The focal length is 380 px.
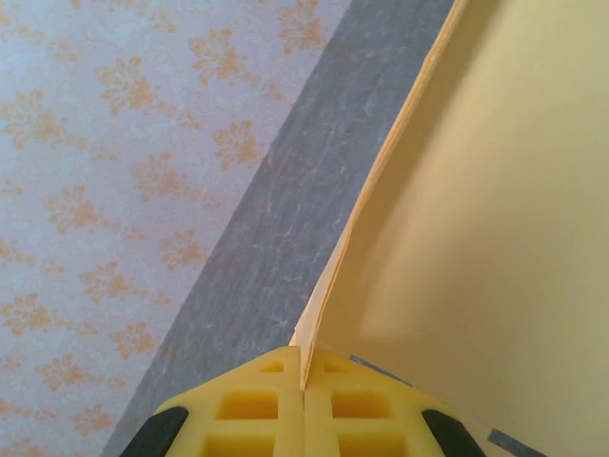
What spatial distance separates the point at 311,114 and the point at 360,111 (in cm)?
8.6

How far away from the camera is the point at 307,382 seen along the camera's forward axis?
0.238 feet

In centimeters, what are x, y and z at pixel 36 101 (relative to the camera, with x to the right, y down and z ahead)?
(-24.8, -12.1, 34.9)

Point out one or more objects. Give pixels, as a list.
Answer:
- broad tan panel (485, 238)

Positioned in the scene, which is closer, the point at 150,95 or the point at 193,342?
the point at 150,95

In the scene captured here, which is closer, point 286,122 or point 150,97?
point 150,97

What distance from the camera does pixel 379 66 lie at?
299 mm

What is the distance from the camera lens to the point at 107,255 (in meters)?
0.428

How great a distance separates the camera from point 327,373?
7.7 cm

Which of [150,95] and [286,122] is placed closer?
[150,95]

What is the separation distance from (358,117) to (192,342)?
0.950ft

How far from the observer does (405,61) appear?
0.270m

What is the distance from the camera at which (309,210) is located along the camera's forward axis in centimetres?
30.4

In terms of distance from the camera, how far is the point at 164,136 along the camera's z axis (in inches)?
15.60

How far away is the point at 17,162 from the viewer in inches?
14.34

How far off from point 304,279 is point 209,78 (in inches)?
9.61

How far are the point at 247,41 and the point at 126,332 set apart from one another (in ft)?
1.240

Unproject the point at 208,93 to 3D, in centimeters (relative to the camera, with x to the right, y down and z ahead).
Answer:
(-9.6, -14.3, 39.3)
